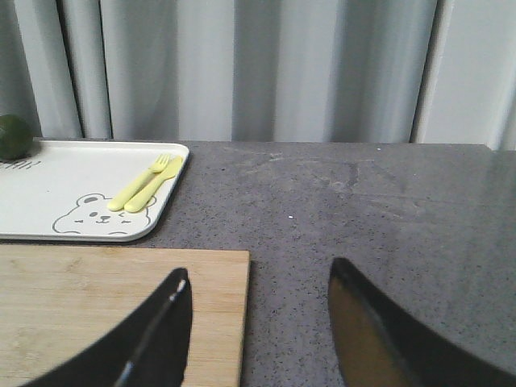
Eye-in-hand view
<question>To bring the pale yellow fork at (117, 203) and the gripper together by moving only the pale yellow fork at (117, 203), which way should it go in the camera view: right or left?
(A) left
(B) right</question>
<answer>B</answer>
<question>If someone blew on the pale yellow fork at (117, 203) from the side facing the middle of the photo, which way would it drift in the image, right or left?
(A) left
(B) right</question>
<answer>A</answer>
